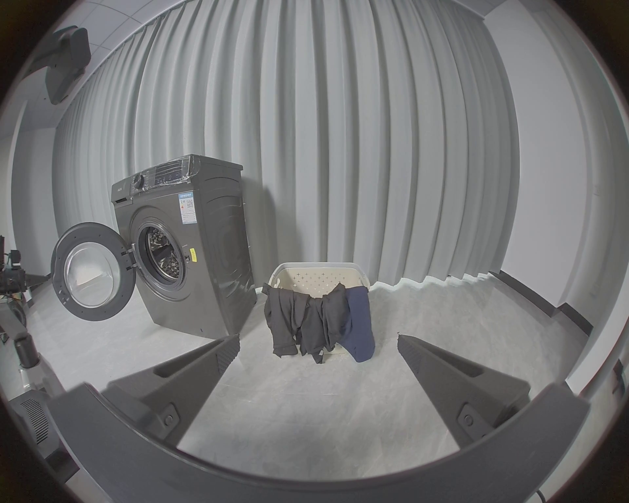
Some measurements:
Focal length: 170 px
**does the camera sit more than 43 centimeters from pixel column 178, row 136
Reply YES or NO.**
YES.

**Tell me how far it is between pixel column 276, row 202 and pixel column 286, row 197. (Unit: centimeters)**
~7.4 centimeters.

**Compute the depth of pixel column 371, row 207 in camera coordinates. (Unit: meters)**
~1.012 meters.

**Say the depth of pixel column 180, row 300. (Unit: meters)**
~0.648 meters.

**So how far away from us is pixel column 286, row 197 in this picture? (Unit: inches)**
~40.2 inches.

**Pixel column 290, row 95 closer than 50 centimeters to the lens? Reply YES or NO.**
NO.

